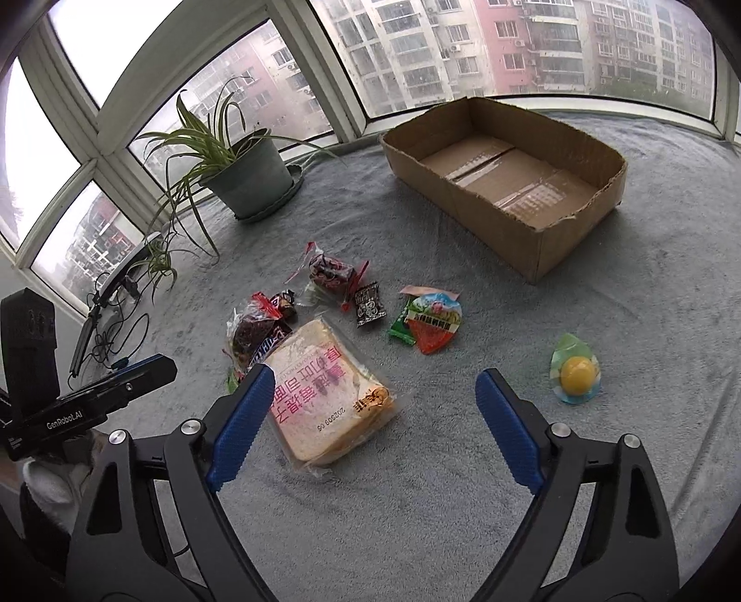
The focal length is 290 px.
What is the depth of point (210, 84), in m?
0.413
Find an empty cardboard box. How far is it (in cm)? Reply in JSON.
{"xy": [505, 181], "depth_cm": 28.6}
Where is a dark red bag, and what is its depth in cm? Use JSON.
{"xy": [331, 271], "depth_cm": 26.2}
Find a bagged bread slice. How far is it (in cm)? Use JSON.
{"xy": [324, 389], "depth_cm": 19.2}
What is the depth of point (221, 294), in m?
0.375
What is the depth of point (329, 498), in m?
0.175
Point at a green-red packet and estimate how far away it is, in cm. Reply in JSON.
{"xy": [429, 320], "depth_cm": 21.6}
